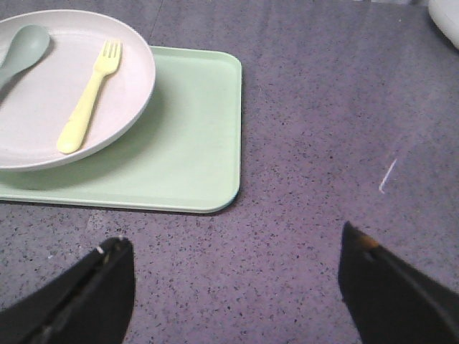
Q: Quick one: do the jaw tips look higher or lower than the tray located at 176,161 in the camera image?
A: The jaw tips are lower in the camera image.
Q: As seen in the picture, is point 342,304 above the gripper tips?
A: No.
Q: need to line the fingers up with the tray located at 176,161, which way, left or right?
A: From the hand's current position, the tray located at 176,161 is to the left.
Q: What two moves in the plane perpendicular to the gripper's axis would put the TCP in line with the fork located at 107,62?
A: In the gripper's own frame, pointing the fingers straight at the fork located at 107,62 calls for a shift of 15.1 cm left and 3.4 cm up.
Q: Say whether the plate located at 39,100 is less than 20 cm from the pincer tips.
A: No.
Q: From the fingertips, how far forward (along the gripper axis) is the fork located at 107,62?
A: Along the tool axis, the fork located at 107,62 sits beyond the tool tip by 35.0 cm.
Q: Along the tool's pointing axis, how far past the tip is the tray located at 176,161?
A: Looking down the gripper's axis, the fingertips are behind the tray located at 176,161 by 24.1 cm.
